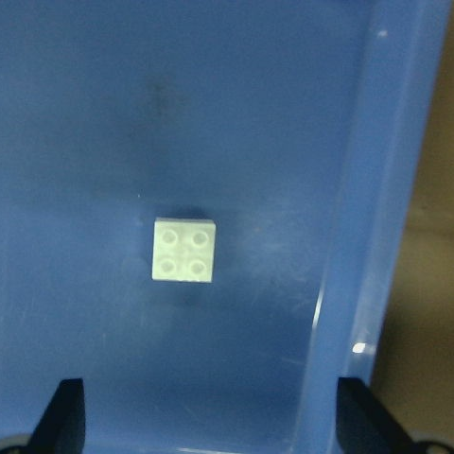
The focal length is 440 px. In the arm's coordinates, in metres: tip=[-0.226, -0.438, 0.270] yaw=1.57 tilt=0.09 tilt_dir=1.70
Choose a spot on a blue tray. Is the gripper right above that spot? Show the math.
Blue tray: pixel (42, 127)
Spot straight below the gripper: (185, 306)
Error right in the image ≈ -0.079 m
Error up in the image ≈ 0.107 m
Image right, in the arm's axes = (cos(yaw), sin(yaw)) = (cos(1.57), sin(1.57)) = (0.001, 1.000)
Image up, in the arm's axes = (-sin(yaw), cos(yaw)) = (-1.000, 0.001)
Move = error right · image right + error up · image up = -0.079 · (0.001, 1.000) + 0.107 · (-1.000, 0.001) = (-0.107, -0.079) m
Target = tip + move = (-0.226, -0.438) + (-0.107, -0.079) = (-0.333, -0.517) m
Distance to move = √((-0.107)² + (-0.079)²) = 0.133 m
Lined up (within 0.02 m)? 0.133 ≥ 0.02, so no
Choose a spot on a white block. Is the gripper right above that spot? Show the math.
White block: pixel (183, 243)
Spot straight below the gripper: (185, 306)
Error right in the image ≈ -0.002 m
Error up in the image ≈ 0.041 m
Image right, in the arm's axes = (cos(yaw), sin(yaw)) = (cos(1.57), sin(1.57)) = (0.001, 1.000)
Image up, in the arm's axes = (-sin(yaw), cos(yaw)) = (-1.000, 0.001)
Move = error right · image right + error up · image up = -0.002 · (0.001, 1.000) + 0.041 · (-1.000, 0.001) = (-0.041, -0.002) m
Target = tip + move = (-0.226, -0.438) + (-0.041, -0.002) = (-0.267, -0.440) m
Distance to move = √((-0.041)² + (-0.002)²) = 0.041 m
Lined up (within 0.02 m)? 0.041 ≥ 0.02, so no
